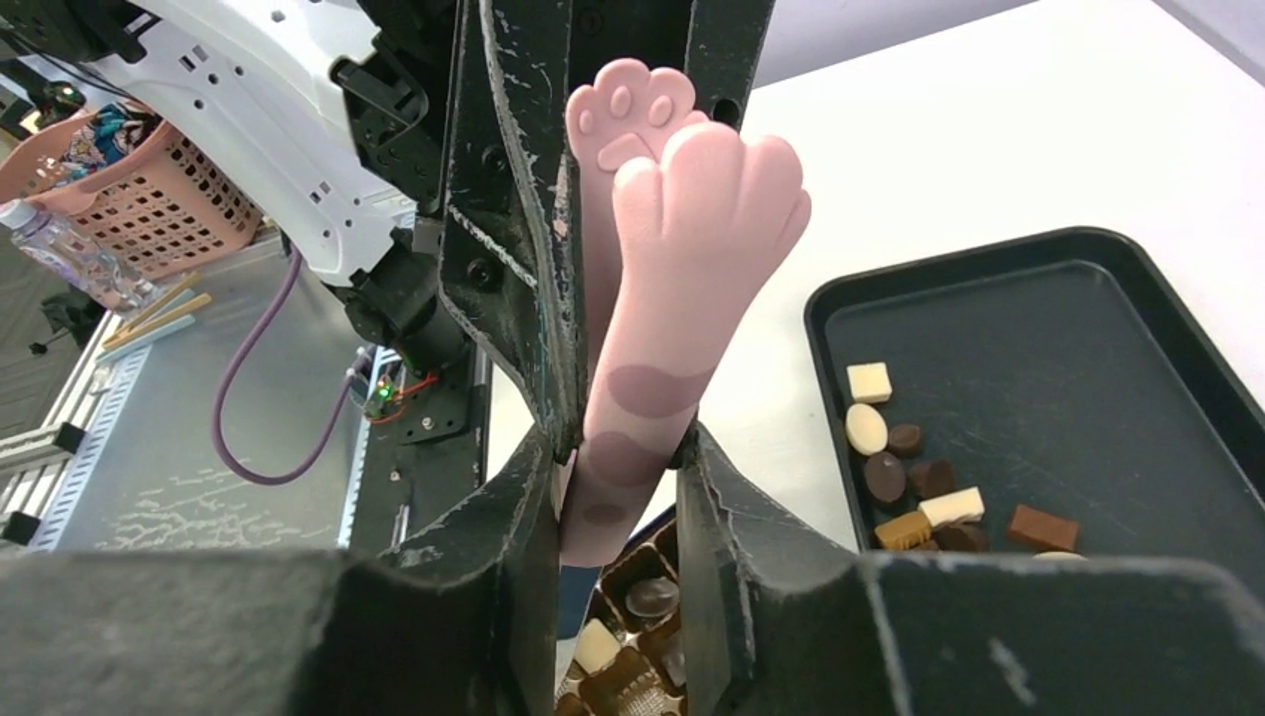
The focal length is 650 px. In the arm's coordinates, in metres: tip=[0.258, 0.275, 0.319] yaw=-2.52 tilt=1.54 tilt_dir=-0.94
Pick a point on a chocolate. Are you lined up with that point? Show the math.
Chocolate: at (885, 470)
Where the gripper would land if it went straight down: (622, 432)
Offset right in the image ~ 0.095 m
Offset up in the image ~ 0.122 m (measured in the arm's xy plane; from this camera angle, the point appears below the landing spot)
Image right, in the arm's axes = (cos(yaw), sin(yaw)) = (cos(-2.52), sin(-2.52)) = (-0.813, -0.582)
Image up, in the arm's axes = (-sin(yaw), cos(yaw)) = (0.582, -0.813)
Move = offset right * image right + offset up * image up = 0.095 * (-0.813, -0.582) + 0.122 * (0.582, -0.813) = (-0.006, -0.154) m
New position = tip + move = (0.258, 0.275) + (-0.006, -0.154) = (0.252, 0.121) m
Length of the move = sqrt((-0.006)**2 + (-0.154)**2) = 0.154 m
Lined up (within 0.02 m)? 0.154 >= 0.02, so no
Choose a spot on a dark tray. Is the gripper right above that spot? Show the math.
Dark tray: at (1068, 388)
Where the gripper would land if it went straight down: (622, 432)
Offset right in the image ~ 0.228 m
Offset up in the image ~ 0.174 m
Image right, in the arm's axes = (cos(yaw), sin(yaw)) = (cos(-2.52), sin(-2.52)) = (-0.813, -0.582)
Image up, in the arm's axes = (-sin(yaw), cos(yaw)) = (0.582, -0.813)
Move = offset right * image right + offset up * image up = 0.228 * (-0.813, -0.582) + 0.174 * (0.582, -0.813) = (-0.084, -0.274) m
New position = tip + move = (0.258, 0.275) + (-0.084, -0.274) = (0.174, 0.001) m
Length of the move = sqrt((-0.084)**2 + (-0.274)**2) = 0.287 m
Lined up (within 0.02 m)? 0.287 >= 0.02, so no
